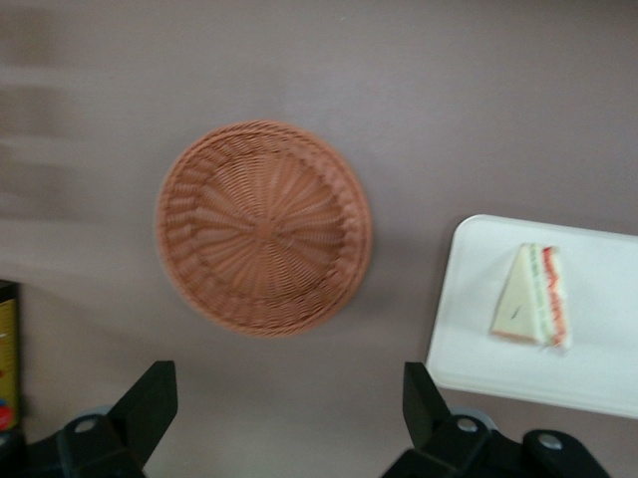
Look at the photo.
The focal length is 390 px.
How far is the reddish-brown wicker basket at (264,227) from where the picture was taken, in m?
~0.554 metres.

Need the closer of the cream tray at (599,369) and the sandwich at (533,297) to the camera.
The sandwich.

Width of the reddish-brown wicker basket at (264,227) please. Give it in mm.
~290 millimetres.

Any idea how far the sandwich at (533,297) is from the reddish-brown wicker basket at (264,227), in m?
~0.370 metres.

